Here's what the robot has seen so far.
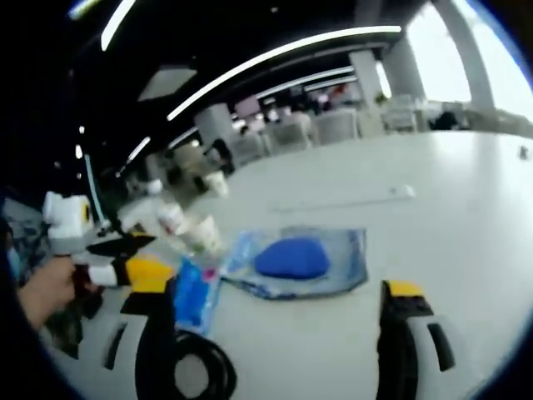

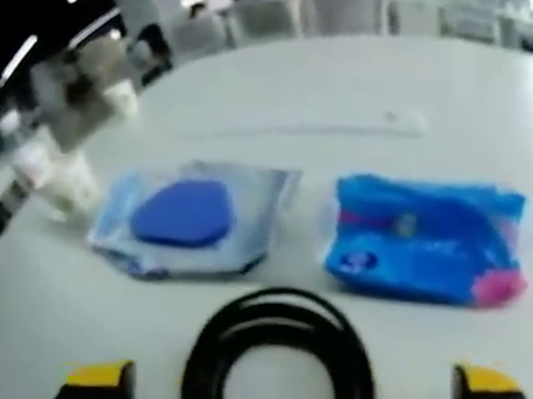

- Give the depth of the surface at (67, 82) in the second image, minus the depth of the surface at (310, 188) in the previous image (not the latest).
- 3.69 m
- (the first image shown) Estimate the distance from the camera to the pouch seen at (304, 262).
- Approx. 0.22 m
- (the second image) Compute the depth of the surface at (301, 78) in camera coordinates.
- Approx. 0.48 m
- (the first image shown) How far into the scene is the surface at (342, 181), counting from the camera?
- Approx. 0.43 m
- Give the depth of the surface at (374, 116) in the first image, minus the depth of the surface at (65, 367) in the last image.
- 2.08 m
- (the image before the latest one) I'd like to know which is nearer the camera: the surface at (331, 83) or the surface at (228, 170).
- The surface at (228, 170)
